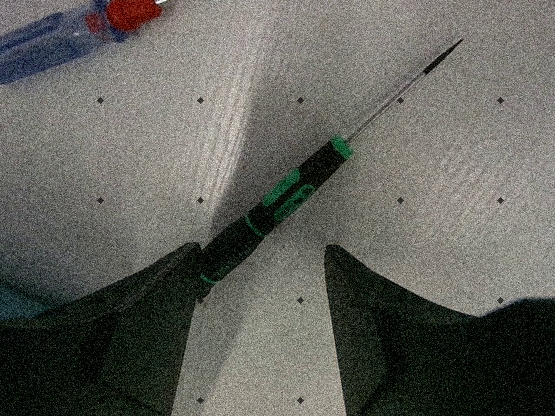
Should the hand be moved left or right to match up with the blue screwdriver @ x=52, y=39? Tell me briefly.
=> Pretty sure it's left.
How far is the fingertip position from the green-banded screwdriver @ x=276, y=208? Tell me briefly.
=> About 1.0 inches from the green-banded screwdriver @ x=276, y=208.
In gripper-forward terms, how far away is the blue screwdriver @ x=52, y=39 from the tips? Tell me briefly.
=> The blue screwdriver @ x=52, y=39: 1.7 inches.
